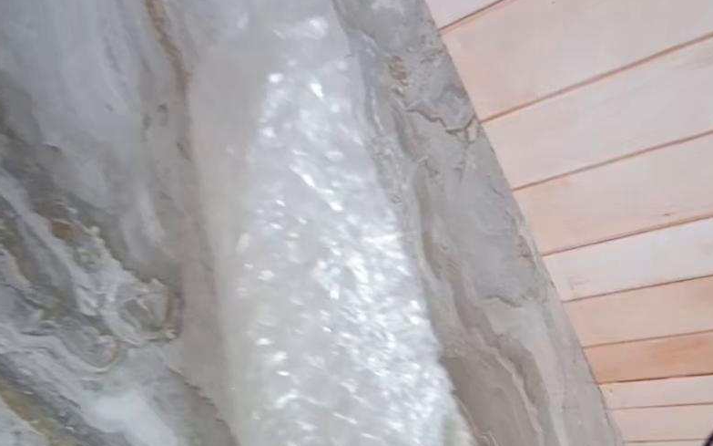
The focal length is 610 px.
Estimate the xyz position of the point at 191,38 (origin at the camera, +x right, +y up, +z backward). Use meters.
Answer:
(-0.062, 0.062, -0.232)

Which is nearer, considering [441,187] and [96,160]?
[96,160]

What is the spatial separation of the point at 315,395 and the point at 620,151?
14.77 inches

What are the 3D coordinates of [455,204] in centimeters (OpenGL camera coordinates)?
(5.7, 0.7, -41.4)

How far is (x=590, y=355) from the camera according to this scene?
0.66 metres

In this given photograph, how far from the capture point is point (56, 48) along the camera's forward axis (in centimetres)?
18.0

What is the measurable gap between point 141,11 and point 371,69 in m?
0.16

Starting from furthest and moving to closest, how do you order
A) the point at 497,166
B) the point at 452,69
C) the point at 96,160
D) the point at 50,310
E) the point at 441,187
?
the point at 497,166, the point at 452,69, the point at 441,187, the point at 96,160, the point at 50,310

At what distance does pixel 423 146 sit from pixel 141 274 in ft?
0.76

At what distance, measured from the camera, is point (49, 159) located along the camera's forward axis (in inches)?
6.67

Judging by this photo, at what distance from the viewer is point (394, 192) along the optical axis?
35.0 centimetres

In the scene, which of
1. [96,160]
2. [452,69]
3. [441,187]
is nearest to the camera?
[96,160]

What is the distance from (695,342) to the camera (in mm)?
624

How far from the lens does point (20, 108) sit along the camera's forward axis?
165mm

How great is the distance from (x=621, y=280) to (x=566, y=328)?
0.06 meters

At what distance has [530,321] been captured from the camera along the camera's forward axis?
19.79 inches

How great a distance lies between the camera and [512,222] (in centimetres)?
49.9

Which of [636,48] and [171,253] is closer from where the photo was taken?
[171,253]

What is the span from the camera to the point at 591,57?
45.3 cm

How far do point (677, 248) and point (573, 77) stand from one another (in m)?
0.18

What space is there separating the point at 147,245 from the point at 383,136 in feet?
0.59

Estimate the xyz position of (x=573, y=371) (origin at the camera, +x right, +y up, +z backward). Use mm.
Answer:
(185, -128, -582)

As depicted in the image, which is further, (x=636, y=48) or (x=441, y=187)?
(x=636, y=48)
